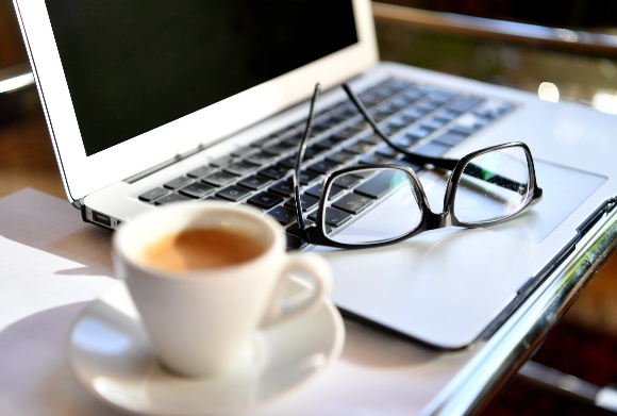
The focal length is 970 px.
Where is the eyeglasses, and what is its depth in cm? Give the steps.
Pixel: (404, 195)
Edge pixels: (296, 203), (534, 182)
Size in pixels = √((534 - 296)² + (203 - 182)²) = 239 px
True size ≈ 12.8 cm
Depth = focal length · true size / size in pixels = 970 · 12.8 / 239 = 51.9 cm
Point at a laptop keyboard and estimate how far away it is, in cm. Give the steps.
Pixel: (333, 152)
Edge pixels: (142, 200), (512, 104)
Size in pixels = √((512 - 142)² + (200 - 104)²) = 382 px
True size ≈ 23.2 cm
Depth = focal length · true size / size in pixels = 970 · 23.2 / 382 = 58.9 cm
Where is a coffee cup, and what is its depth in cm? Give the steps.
Pixel: (214, 287)
Edge pixels: (116, 272), (327, 292)
Size in pixels = √((327 - 116)² + (292 - 272)²) = 212 px
True size ≈ 8.6 cm
Depth = focal length · true size / size in pixels = 970 · 8.6 / 212 = 39.3 cm
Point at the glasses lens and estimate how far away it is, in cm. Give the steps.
Pixel: (372, 206)
Edge pixels: (324, 216), (418, 197)
Size in pixels = √((418 - 324)² + (216 - 197)²) = 96 px
True size ≈ 5.1 cm
Depth = focal length · true size / size in pixels = 970 · 5.1 / 96 = 51.5 cm
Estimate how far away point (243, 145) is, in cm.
59.0
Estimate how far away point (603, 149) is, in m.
0.603
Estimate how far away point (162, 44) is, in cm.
54.8
